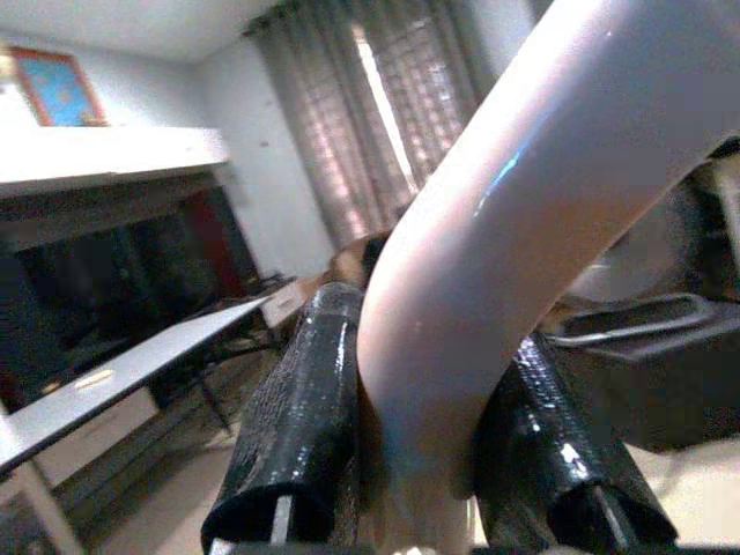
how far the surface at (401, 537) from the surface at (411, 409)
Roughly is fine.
2 centimetres

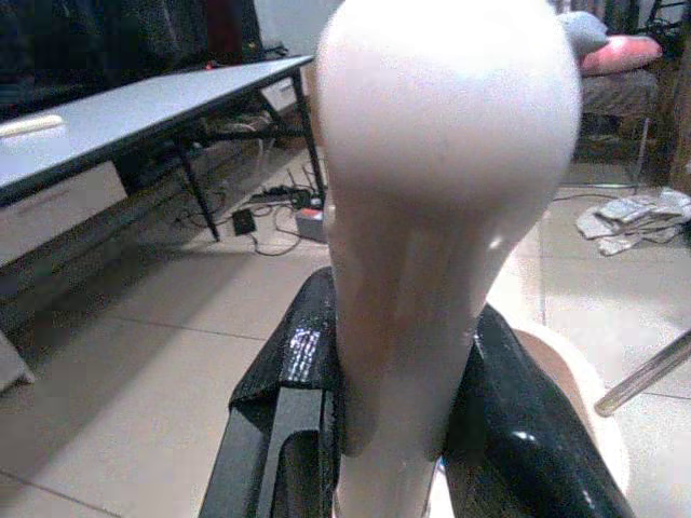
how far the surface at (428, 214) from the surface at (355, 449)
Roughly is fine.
4 centimetres

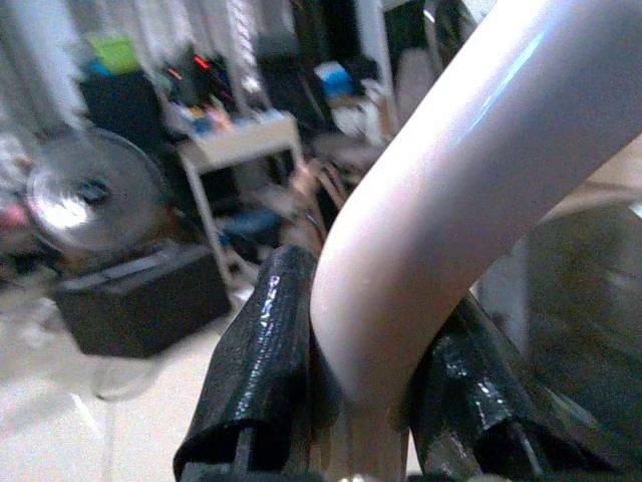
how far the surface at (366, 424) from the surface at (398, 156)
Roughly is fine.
4 centimetres

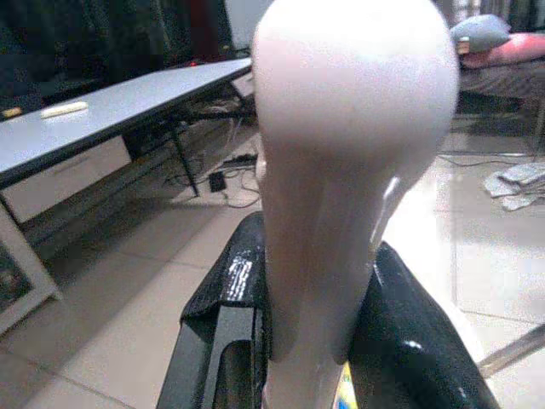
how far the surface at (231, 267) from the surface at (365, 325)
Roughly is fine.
3 centimetres

